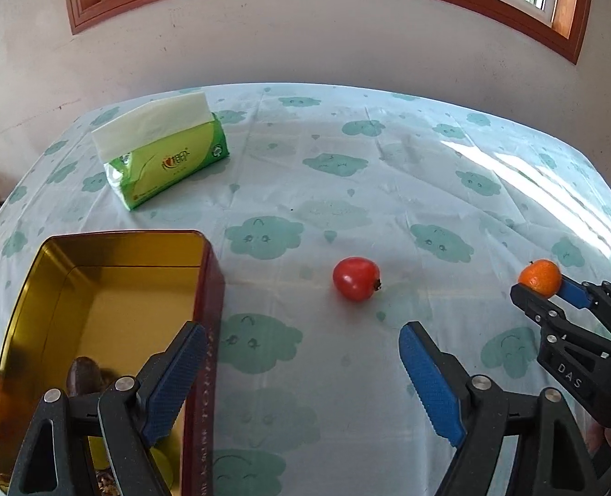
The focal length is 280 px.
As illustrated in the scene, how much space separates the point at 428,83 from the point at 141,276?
774 mm

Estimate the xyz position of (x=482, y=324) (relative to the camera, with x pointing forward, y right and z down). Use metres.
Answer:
(0.195, 0.146, 0.063)

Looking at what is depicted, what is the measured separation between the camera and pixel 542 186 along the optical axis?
320 millimetres

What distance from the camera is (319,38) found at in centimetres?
55.5

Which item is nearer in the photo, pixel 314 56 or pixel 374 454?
pixel 374 454

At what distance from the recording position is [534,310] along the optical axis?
15.1cm

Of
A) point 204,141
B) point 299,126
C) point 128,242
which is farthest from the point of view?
point 299,126

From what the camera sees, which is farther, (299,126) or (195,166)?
(299,126)

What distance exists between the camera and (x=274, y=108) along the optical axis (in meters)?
0.399

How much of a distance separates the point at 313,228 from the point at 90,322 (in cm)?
21.6

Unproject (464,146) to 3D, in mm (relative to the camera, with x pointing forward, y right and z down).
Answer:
(359, 240, -153)

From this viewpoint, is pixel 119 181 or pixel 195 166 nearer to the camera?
pixel 119 181

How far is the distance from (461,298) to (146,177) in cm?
31.8

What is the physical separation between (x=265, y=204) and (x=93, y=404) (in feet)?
0.757

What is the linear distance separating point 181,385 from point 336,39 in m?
0.741

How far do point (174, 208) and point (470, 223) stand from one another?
1.005 feet

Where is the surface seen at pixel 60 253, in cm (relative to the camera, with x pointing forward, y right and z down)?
(18.8, -22.4, 0.4)

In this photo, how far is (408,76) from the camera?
1.990ft

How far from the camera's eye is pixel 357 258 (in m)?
0.203

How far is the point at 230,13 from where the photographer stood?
0.500m

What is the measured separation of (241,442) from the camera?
0.144 meters

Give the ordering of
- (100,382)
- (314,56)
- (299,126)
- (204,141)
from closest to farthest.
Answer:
(100,382)
(204,141)
(299,126)
(314,56)

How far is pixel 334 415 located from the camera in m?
0.158
